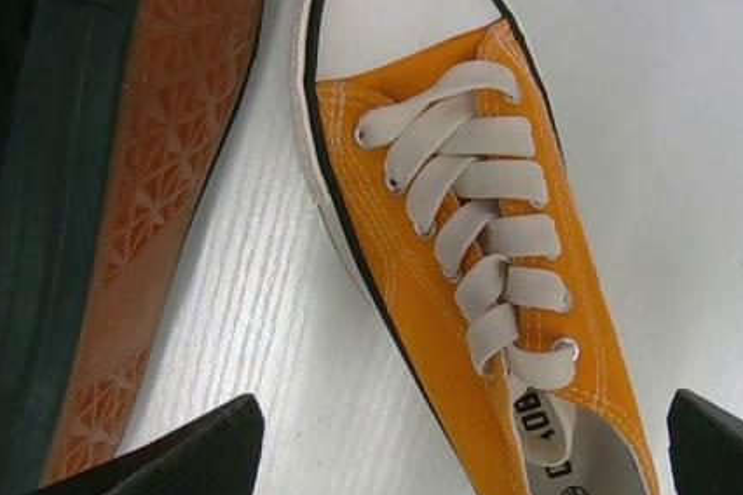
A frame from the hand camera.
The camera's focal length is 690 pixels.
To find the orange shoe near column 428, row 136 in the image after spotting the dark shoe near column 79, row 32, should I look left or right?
right
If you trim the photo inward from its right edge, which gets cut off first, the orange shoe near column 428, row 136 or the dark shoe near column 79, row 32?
the orange shoe
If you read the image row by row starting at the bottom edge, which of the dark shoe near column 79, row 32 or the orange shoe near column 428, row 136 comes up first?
the orange shoe
